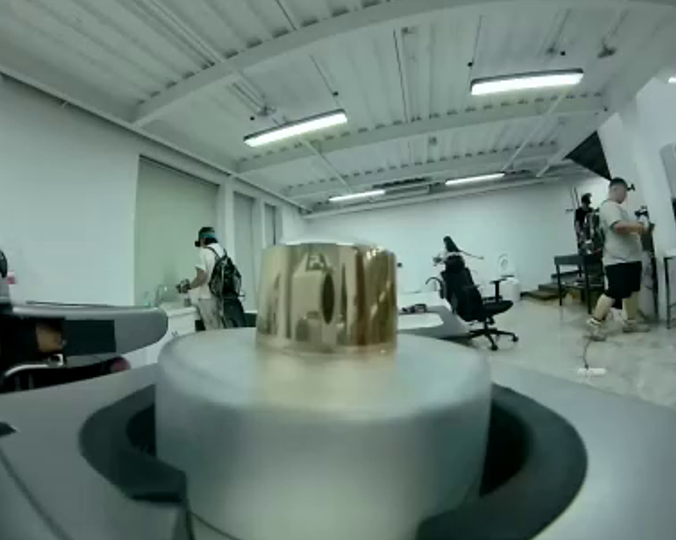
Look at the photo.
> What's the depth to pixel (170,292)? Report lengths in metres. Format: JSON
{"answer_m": 3.08}
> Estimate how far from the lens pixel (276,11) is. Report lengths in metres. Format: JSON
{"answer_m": 1.33}
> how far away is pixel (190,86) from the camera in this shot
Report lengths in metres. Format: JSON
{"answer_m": 1.81}
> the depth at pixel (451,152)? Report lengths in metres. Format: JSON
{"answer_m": 4.22}
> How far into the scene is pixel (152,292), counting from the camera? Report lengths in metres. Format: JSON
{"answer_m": 2.81}
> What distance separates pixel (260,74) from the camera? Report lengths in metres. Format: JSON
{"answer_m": 1.98}
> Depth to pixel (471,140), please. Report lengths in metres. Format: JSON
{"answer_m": 3.73}
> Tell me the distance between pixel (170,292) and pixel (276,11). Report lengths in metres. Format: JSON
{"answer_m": 3.21}
